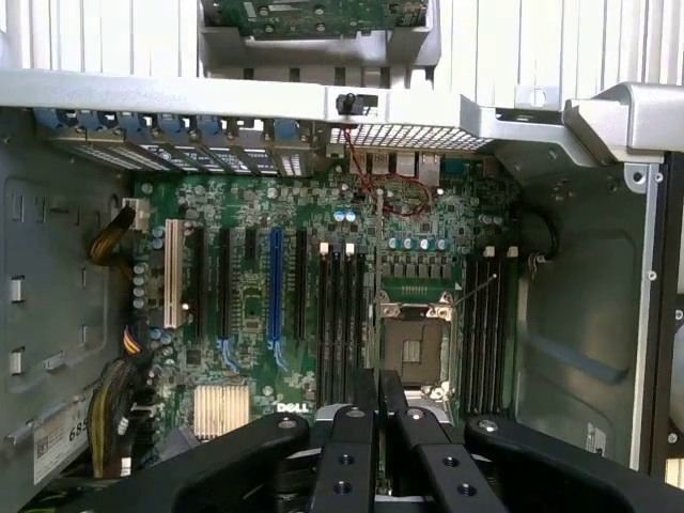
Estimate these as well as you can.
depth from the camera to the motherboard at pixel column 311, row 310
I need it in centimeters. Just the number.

35.4

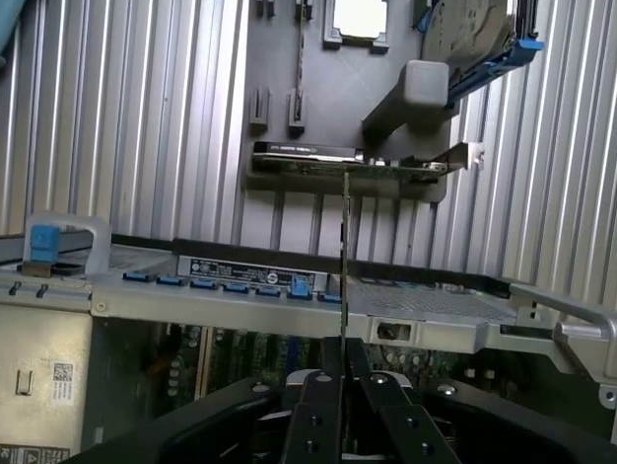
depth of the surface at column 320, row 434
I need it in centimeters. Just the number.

7.9

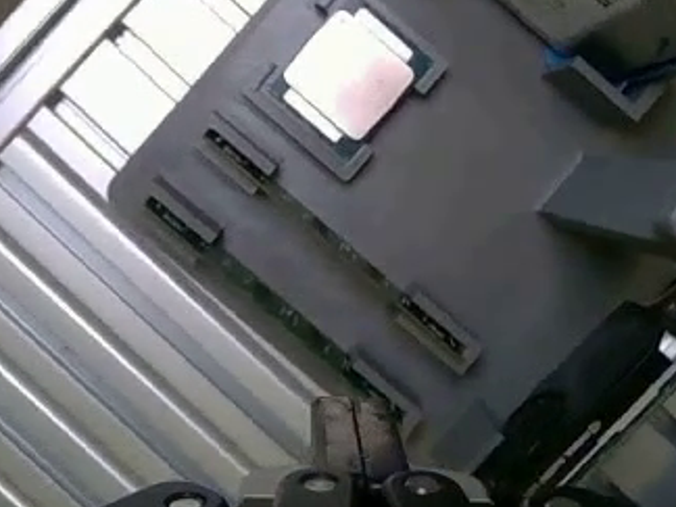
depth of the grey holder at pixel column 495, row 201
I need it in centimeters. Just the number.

35.0

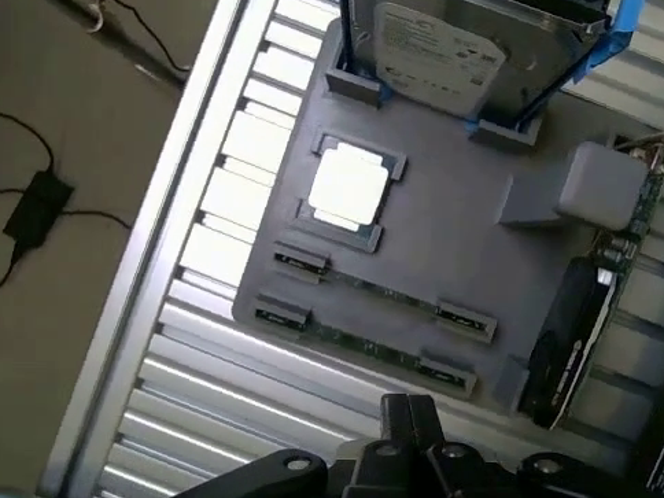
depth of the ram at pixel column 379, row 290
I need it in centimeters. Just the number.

34.6

